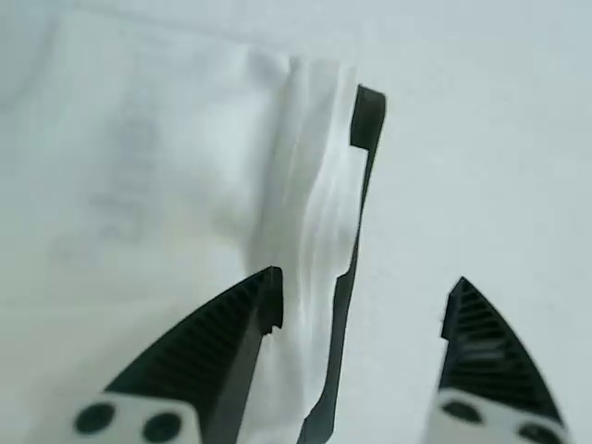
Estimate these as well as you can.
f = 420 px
<question>Estimate how far the point at x=503, y=240 lies from the folded black shirt seen at x=369, y=115 in the physical scene. [cm] A rough figure will do. Spell it out.</question>
<answer>Eleven centimetres.</answer>
<question>i need the depth for the point at x=205, y=206
[cm] A rough figure will do. Spell it out.</question>
<answer>Sixteen centimetres.</answer>
<question>Depth estimate for the point at x=342, y=49, please. [cm] A rough figure will do. Spell it out.</question>
<answer>Twenty-one centimetres.</answer>
<question>distance camera the point at x=444, y=207
[cm] A rough figure will do. Spell it out.</question>
<answer>Twenty-two centimetres.</answer>
<question>Would the folded black shirt seen at x=369, y=115 be more than 10 centimetres from the camera in this shot?</question>
<answer>Yep.</answer>
<question>What's the camera depth reading for the point at x=489, y=355 in cm? A rough figure will do. Spell it out.</question>
<answer>Nine centimetres.</answer>
<question>Find the depth of the point at x=536, y=207. [cm] A rough figure will do. Spell it out.</question>
<answer>Twenty-four centimetres.</answer>
